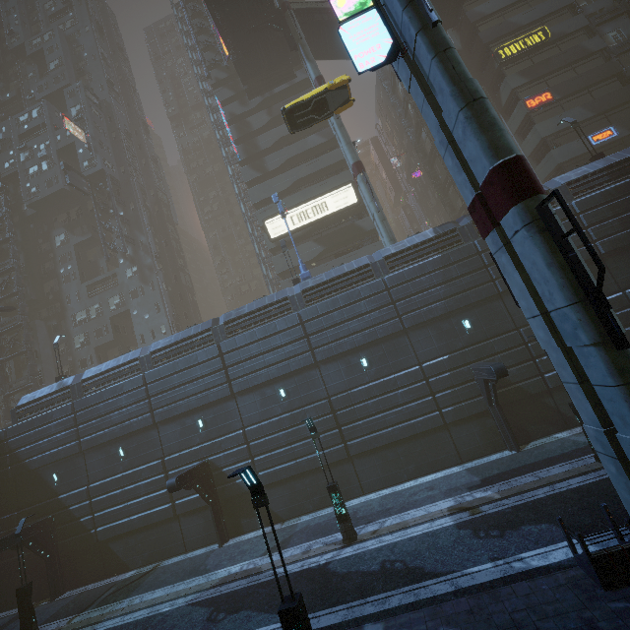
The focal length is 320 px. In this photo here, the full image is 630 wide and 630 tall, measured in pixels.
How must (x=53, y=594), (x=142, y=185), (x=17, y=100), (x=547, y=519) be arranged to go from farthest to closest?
(x=17, y=100) > (x=142, y=185) > (x=53, y=594) > (x=547, y=519)

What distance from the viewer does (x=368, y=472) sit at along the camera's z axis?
1889cm

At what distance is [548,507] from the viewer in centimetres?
1141

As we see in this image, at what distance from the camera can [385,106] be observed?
4884 centimetres

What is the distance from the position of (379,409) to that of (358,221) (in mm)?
21320

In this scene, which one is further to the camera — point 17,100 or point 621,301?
point 17,100

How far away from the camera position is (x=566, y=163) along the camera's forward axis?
29125mm

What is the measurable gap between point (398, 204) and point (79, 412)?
191 feet

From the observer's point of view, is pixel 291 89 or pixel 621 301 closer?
pixel 621 301

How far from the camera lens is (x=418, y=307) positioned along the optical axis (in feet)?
64.7

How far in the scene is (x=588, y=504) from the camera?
35.4 feet

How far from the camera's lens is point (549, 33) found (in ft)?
101

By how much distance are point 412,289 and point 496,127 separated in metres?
12.8

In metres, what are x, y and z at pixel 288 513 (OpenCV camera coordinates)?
(-1.60, 12.16, 19.31)

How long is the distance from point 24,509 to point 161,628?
57.2 ft

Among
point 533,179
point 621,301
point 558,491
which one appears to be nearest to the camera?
point 533,179

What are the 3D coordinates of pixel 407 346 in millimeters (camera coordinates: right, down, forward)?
(5743, 1935, 19656)

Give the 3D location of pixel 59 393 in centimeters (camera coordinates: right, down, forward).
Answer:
(-1939, 594, 2391)

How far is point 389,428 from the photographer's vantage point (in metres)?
18.9

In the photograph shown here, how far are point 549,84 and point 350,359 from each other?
34210 mm

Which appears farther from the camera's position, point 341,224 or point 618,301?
point 341,224

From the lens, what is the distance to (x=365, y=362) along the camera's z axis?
1983cm

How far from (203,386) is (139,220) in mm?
31193
